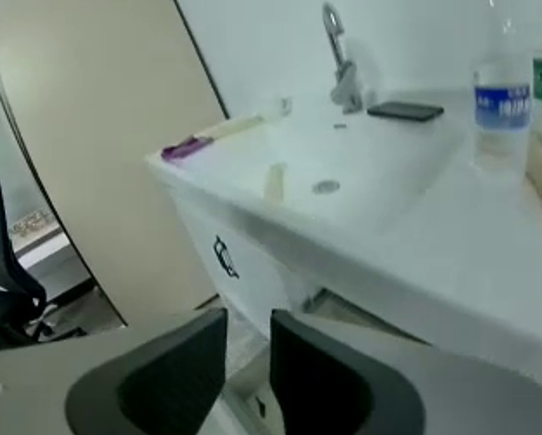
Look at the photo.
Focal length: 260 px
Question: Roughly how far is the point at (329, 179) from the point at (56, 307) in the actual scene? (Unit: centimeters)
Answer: 208.5cm

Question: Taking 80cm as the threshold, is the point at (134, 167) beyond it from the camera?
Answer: yes

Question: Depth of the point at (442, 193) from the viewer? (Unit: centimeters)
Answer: 27.6cm

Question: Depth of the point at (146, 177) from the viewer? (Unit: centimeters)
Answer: 112.7cm

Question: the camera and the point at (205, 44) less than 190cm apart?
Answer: yes

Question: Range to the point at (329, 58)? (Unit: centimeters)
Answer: 64.2cm

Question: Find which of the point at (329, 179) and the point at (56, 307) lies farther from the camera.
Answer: the point at (56, 307)

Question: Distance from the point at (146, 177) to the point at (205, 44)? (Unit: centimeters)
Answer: 69.6cm

